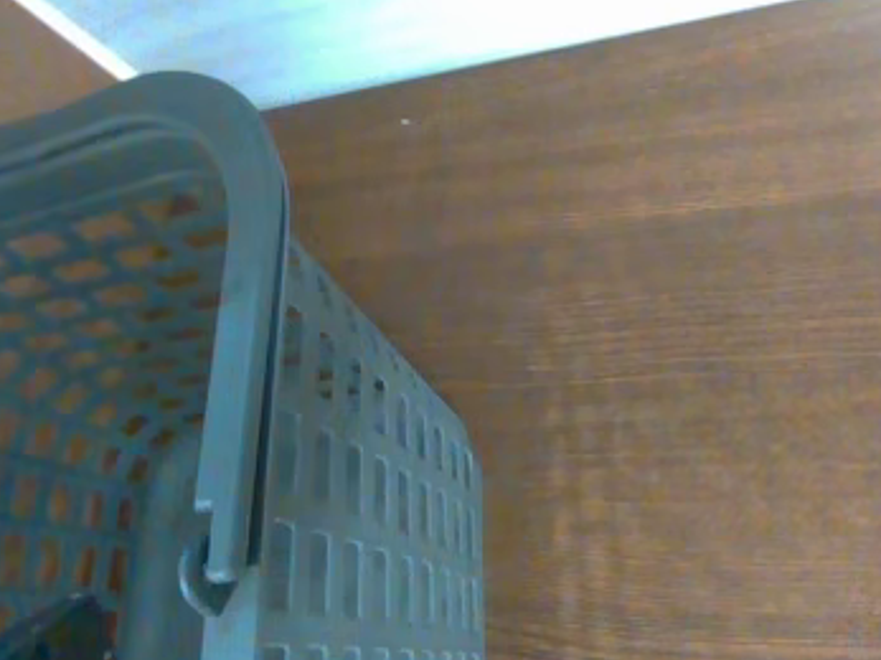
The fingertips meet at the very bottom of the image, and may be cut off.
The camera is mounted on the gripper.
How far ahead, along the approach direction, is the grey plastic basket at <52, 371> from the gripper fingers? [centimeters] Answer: Roughly 31 cm.
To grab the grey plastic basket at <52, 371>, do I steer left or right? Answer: Hmm, left.
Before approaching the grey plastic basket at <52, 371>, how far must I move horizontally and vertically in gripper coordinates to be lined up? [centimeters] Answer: Move 25 cm to the left and 13 cm down.
